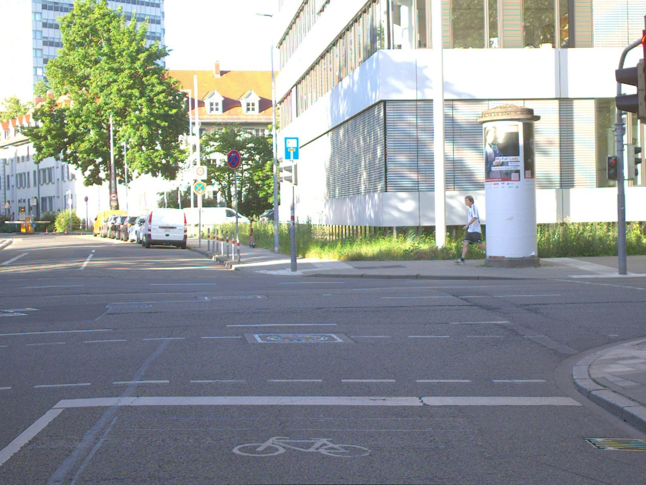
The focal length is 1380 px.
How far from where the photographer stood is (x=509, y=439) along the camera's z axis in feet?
31.8

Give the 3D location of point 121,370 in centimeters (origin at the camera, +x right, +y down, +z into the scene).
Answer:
(-200, 126, 1375)

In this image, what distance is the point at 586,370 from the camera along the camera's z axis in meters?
14.0

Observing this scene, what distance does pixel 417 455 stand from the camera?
904 cm

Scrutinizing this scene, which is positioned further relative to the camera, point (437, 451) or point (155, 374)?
point (155, 374)

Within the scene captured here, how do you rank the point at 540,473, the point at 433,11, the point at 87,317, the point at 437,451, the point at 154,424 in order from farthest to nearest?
1. the point at 433,11
2. the point at 87,317
3. the point at 154,424
4. the point at 437,451
5. the point at 540,473

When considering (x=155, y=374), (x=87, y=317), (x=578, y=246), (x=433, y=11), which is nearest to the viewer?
(x=155, y=374)

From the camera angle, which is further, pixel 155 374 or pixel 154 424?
pixel 155 374

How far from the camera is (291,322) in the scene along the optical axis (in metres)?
18.9

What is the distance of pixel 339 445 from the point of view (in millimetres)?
9413

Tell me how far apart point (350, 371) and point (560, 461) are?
16.0 feet

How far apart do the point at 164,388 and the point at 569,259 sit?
27.3m

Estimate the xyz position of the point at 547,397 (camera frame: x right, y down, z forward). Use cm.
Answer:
(193, 133, 1190)

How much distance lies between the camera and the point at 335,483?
802cm

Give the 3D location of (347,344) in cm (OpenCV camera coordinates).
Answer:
(29, 118, 1603)

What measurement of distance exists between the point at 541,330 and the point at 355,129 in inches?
1615

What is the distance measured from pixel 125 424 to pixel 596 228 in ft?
104

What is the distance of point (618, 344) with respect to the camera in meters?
16.2

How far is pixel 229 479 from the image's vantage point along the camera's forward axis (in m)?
8.13

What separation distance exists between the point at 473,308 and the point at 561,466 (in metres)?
12.6

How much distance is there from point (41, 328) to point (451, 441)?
1056cm

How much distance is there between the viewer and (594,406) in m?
11.5
